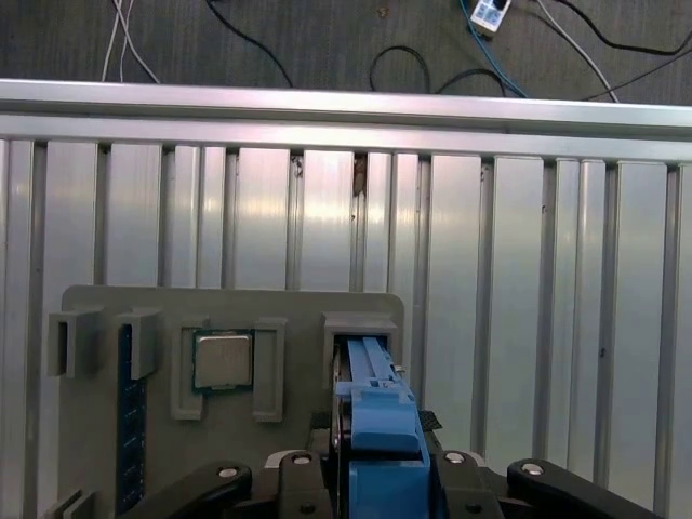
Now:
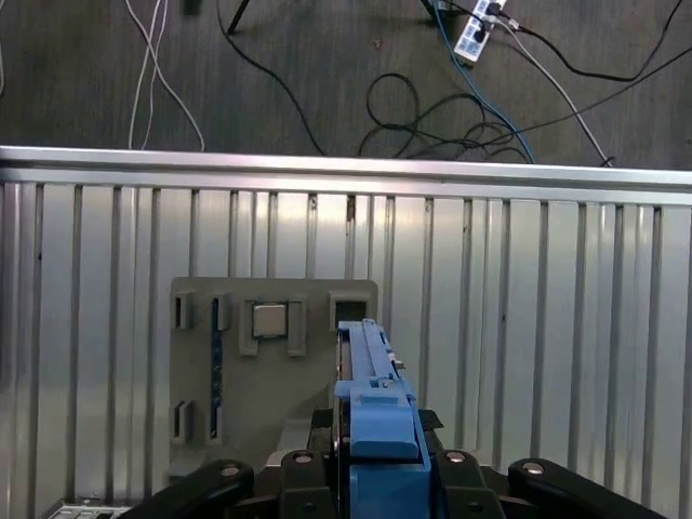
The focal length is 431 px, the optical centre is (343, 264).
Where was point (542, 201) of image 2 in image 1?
[669, 164]
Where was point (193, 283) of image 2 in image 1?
[96, 298]
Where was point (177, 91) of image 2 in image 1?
[151, 65]
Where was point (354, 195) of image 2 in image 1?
[364, 152]
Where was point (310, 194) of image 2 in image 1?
[293, 151]
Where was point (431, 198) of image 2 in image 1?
[491, 158]
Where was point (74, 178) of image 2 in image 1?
out of view
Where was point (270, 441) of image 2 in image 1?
out of view
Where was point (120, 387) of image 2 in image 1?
out of view
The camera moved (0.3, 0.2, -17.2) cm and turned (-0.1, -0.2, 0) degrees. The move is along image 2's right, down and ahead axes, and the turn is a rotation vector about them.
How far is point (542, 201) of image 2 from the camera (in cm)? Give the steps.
In image 1: (669, 164)
Lens distortion: small
Without the rotation = (669, 164) rotated by (0.1, 0.2, 0) degrees = (672, 163)
Parallax in x = 672 − 542 = 130 px
Pixels from centre = 672 − 343 = 329 px
Depth = (focal length × move right − pixels from centre × move ahead) ÷ parallax = (431 × 0.3 − 329 × (-17.2)) ÷ 130 = (129.3 − (-5658.8)) ÷ 130 = 5788.1 ÷ 130 = 44.5 cm
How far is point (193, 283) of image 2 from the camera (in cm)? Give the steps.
In image 1: (96, 298)
Lens distortion: small
Without the rotation = (96, 298) rotated by (0.1, 0.2, 0) degrees = (98, 297)
Parallax in x = 98 − 193 = -95 px
Pixels from centre = 98 − 343 = -245 px
Depth = (focal length × move right − pixels from centre × move ahead) ÷ parallax = (431 × 0.3 − (-245) × (-17.2)) ÷ (-95) = (129.3 − 4214) ÷ (-95) = -4084.7 ÷ (-95) = 43.0 cm
